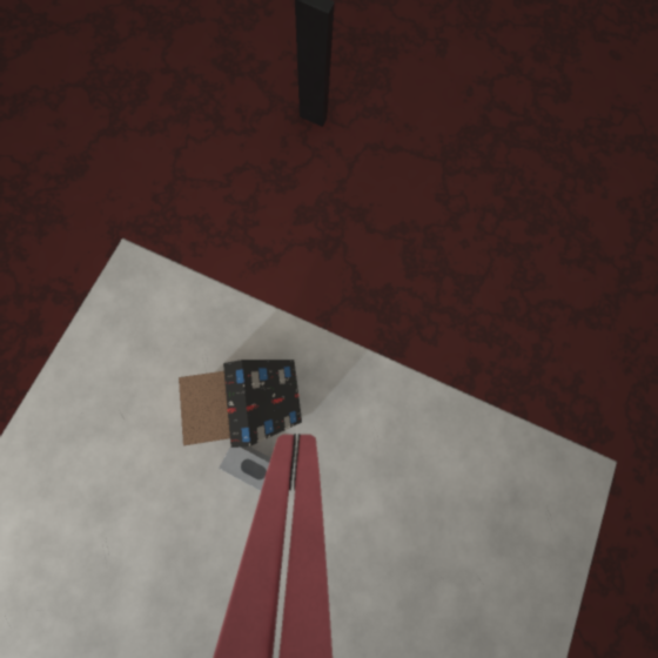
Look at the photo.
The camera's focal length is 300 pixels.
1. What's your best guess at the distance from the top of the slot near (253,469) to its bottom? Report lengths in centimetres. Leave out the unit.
2
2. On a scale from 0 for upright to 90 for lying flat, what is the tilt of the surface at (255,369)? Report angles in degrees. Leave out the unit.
24
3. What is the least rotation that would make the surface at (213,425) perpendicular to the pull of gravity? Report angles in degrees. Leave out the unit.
0
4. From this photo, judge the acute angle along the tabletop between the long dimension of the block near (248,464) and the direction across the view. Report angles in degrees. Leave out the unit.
27
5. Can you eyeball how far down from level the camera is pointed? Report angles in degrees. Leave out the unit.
80
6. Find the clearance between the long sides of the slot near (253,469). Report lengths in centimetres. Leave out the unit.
2
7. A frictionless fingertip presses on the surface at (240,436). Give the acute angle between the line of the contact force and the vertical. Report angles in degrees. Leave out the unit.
24
